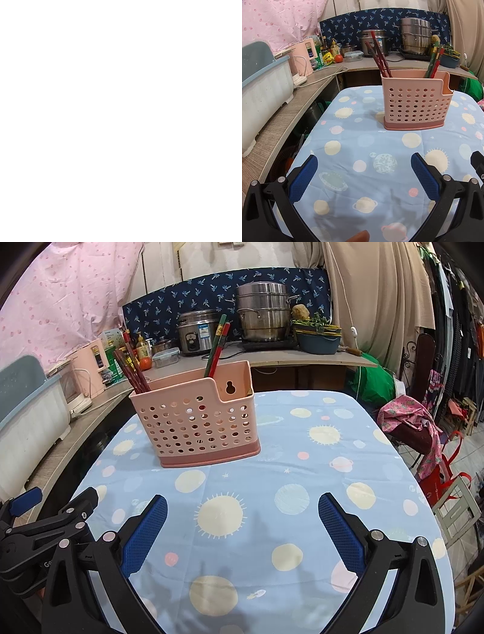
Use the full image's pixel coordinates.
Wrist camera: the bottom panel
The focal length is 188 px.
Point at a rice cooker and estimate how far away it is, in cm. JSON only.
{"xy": [197, 332], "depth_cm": 83.6}
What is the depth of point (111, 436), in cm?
62.9
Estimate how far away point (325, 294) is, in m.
0.824
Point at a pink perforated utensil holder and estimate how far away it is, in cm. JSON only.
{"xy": [197, 419], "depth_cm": 26.5}
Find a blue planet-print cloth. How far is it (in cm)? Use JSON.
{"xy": [302, 470], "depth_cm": 27.6}
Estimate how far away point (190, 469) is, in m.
0.311
